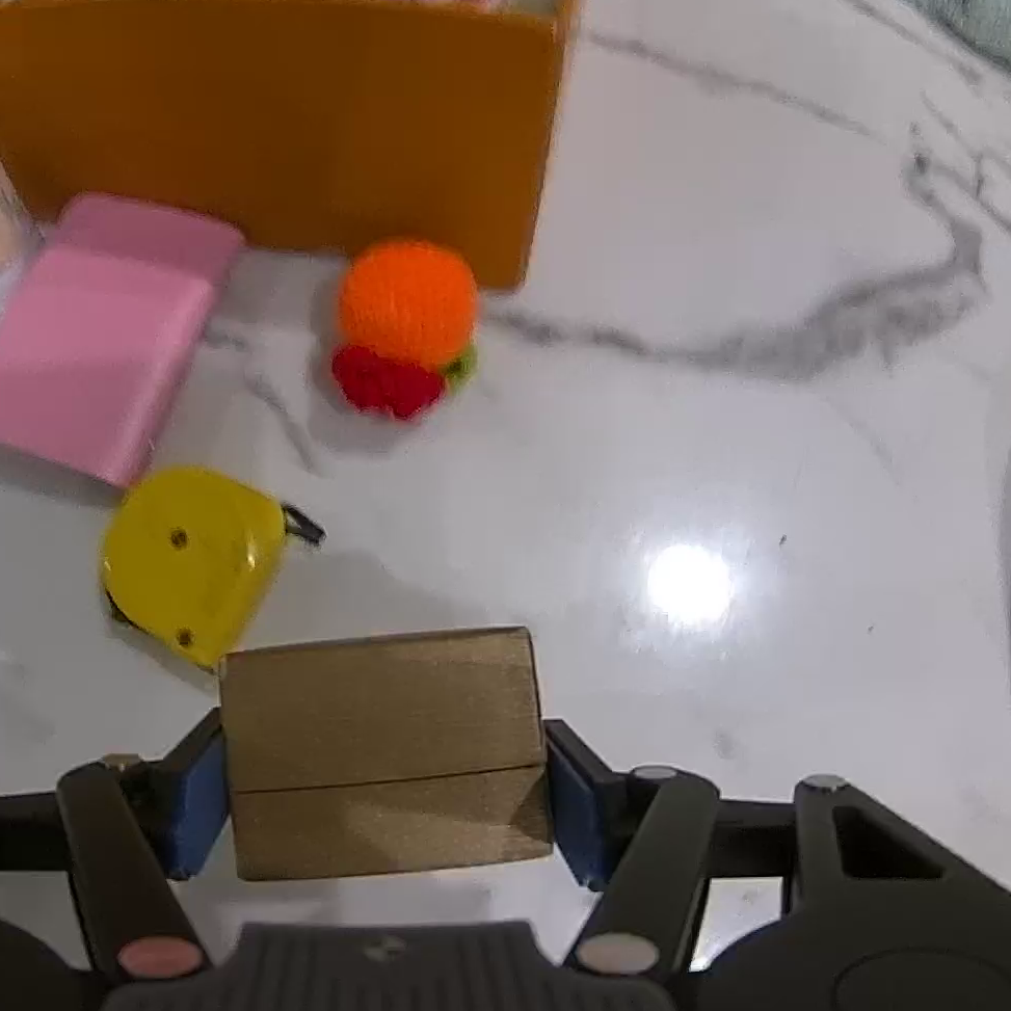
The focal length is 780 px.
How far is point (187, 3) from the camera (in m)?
0.156
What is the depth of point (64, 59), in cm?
17.9
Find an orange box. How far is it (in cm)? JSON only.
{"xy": [291, 116], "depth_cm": 19.4}
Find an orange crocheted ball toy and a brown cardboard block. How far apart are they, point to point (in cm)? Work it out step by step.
Orange crocheted ball toy: pixel (406, 295), depth: about 21.2 cm
Brown cardboard block: pixel (378, 754), depth: about 11.7 cm
Difference in the image plane: about 10.3 cm
Depth difference = 21.2 - 11.7 = 9.5 cm
Total distance = sqrt(difference in the image plane^2 + depth difference^2) = sqrt(10.3^2 + 9.5^2) = 14.0 cm
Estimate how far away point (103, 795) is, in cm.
8.5
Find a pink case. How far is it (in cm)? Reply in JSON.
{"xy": [95, 337], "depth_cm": 23.4}
